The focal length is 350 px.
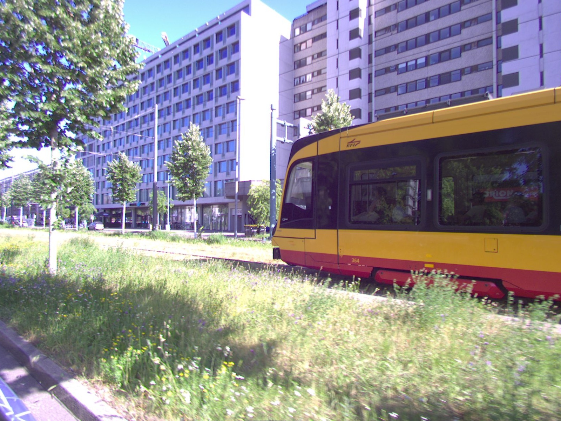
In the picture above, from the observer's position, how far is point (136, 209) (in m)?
72.8

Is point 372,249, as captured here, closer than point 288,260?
Yes

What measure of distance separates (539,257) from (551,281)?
35cm

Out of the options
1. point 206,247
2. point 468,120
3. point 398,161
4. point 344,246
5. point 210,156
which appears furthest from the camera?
point 210,156

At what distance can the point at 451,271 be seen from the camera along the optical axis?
19.2ft

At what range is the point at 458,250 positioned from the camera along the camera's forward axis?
5.77m

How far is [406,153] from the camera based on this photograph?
640 centimetres

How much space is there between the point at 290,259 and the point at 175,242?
14.5 metres

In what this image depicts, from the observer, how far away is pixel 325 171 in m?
7.47

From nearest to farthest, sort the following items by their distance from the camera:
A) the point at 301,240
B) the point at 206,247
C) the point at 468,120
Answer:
the point at 468,120
the point at 301,240
the point at 206,247

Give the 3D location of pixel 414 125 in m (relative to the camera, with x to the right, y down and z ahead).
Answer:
(2.42, -1.50, 6.38)

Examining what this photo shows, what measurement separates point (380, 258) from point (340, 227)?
40.8 inches

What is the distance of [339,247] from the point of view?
23.5 feet

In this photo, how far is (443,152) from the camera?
6017 millimetres

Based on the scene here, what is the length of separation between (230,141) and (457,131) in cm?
4733

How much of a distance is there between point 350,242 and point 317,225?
82 cm

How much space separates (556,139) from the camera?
5127mm

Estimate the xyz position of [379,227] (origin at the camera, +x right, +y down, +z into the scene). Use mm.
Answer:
(1890, 321, 6730)

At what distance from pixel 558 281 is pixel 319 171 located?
14.6ft

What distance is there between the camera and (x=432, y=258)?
19.8 feet

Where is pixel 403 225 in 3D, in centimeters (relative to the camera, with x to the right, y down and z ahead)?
(221, 27, 637)

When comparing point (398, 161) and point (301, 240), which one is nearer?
point (398, 161)
